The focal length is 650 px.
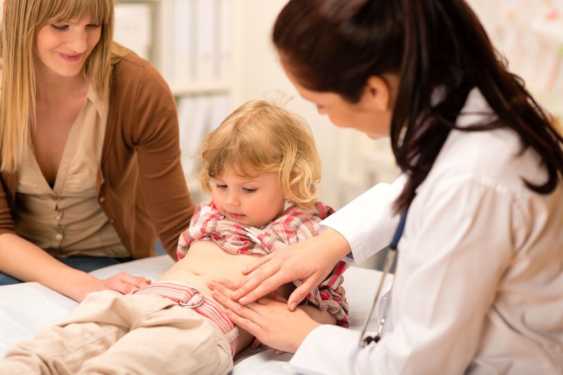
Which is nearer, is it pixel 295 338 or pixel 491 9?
pixel 295 338

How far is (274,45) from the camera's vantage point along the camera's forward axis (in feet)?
3.59

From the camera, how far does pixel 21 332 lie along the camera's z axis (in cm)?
140

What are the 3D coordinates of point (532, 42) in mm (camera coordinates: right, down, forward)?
(1061, -614, 2742)

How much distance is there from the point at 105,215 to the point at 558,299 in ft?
4.44

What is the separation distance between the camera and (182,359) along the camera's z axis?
3.86 feet

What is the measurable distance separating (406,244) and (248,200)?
554 millimetres

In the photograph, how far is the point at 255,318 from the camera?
52.5 inches

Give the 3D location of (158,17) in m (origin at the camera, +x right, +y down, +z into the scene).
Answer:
(-0.63, -0.86, 3.30)

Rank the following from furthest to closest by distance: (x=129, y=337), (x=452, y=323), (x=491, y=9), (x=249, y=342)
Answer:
(x=491, y=9) → (x=249, y=342) → (x=129, y=337) → (x=452, y=323)

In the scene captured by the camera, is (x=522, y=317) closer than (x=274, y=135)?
Yes

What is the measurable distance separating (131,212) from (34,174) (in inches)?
13.2

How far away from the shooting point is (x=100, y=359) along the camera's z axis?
3.63ft

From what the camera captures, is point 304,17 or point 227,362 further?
point 227,362

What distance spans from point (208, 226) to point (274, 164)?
220mm

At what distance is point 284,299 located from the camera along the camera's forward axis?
56.5 inches

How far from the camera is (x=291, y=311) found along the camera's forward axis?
4.47ft

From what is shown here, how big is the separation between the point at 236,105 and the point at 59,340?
2659 mm

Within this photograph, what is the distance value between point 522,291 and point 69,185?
1302mm

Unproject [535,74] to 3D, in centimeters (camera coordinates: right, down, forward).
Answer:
(109, -48, 277)

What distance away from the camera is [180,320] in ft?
4.00

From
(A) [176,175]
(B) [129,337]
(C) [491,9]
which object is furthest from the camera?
(C) [491,9]

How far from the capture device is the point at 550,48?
8.83ft
